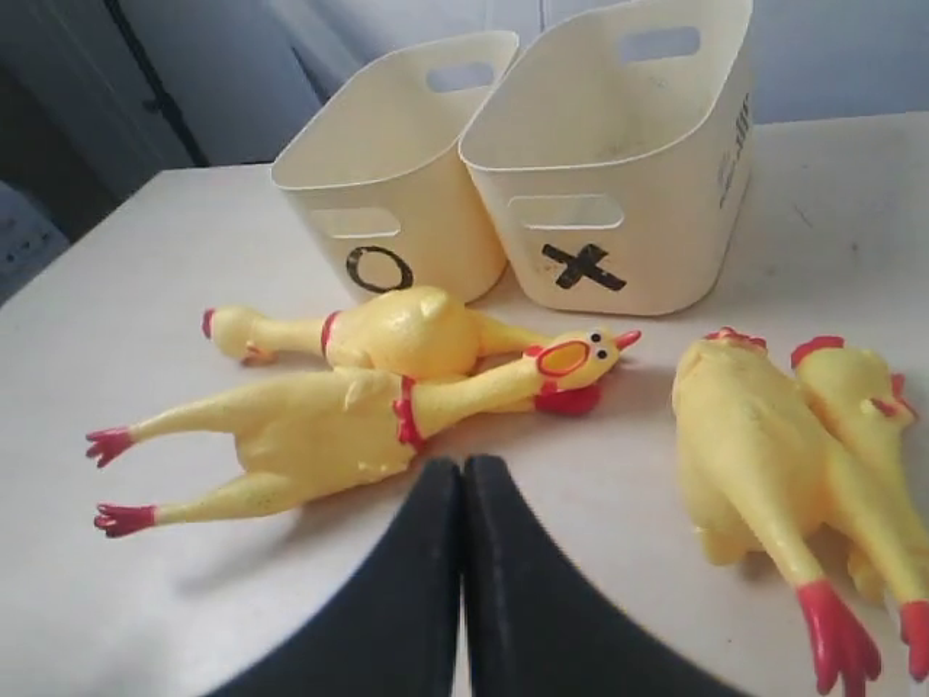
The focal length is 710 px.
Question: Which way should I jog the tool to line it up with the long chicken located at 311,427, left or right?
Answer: left

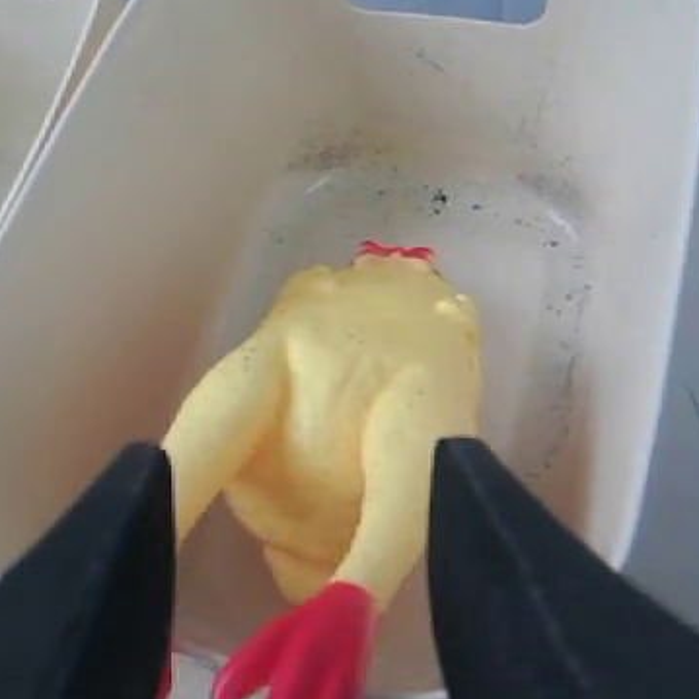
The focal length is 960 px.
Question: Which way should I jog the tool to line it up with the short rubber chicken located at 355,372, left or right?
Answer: right

